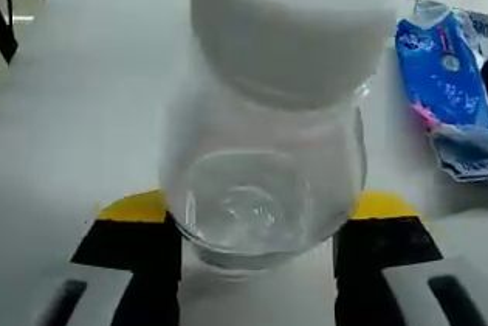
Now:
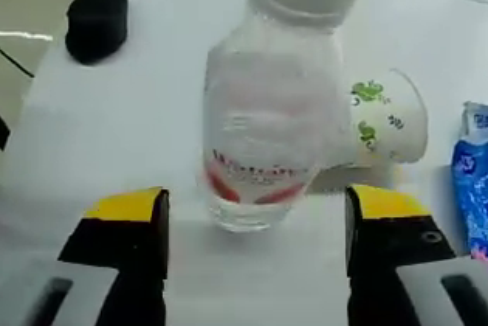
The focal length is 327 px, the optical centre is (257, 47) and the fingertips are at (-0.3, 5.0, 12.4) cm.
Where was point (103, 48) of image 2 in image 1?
out of view
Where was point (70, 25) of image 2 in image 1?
out of view
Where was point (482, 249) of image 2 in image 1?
[426, 107]
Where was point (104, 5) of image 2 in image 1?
out of view
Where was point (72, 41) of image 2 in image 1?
out of view
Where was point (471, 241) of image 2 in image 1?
[414, 100]
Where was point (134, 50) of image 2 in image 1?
out of view
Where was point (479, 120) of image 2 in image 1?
[429, 15]
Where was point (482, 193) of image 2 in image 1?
[427, 66]
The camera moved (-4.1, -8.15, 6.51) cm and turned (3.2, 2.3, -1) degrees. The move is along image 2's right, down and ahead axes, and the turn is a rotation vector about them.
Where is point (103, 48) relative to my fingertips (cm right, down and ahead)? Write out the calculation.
Match in image 1: out of view, so can't triangulate
Estimated depth ≈ 27.2 cm
Right of the camera ≈ -14.0 cm
Down from the camera ≈ 0.2 cm
Offset = (right, down, depth) - fingertips = (-14.0, 0.2, 27.2) - (-0.3, 5.0, 12.4) = (-13.7, -4.8, 14.8) cm
Between the fingers? no
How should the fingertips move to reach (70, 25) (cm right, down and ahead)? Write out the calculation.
Match in image 1: out of view, so can't triangulate
Estimated depth ≈ 26.3 cm
Right of the camera ≈ -17.1 cm
Down from the camera ≈ -2.0 cm
Offset = (right, down, depth) - fingertips = (-17.1, -2.0, 26.3) - (-0.3, 5.0, 12.4) = (-16.8, -7.0, 13.9) cm
Between the fingers? no
